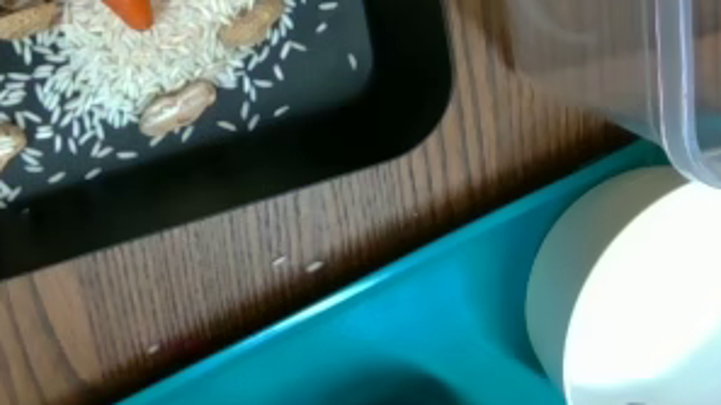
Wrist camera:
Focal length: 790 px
Tell me the depth offset from the surface at column 25, row 251 to the surface at column 508, row 105.
Close to 7.2 cm.

Measure the surface at column 42, row 115 to the black tray seen at column 392, row 83, straight line.
~11.6 cm

Now find how far the surface at column 25, row 251 is from the surface at column 331, row 316.
It comes to 11.8 cm.

How far is the black tray seen at column 392, row 83 from where the picture was taken?
I'd say 26.9 cm.

nearer the camera? the surface at column 42, row 115 or the surface at column 236, row 251
The nearer one is the surface at column 42, row 115.

The surface at column 372, row 311 is how far from the camera?
30.7 cm from the camera.

Camera-to-surface at column 331, row 316 range?
30.2 cm.

How far from the camera would you say the surface at column 710, row 282 is?
About 34.8 cm from the camera.

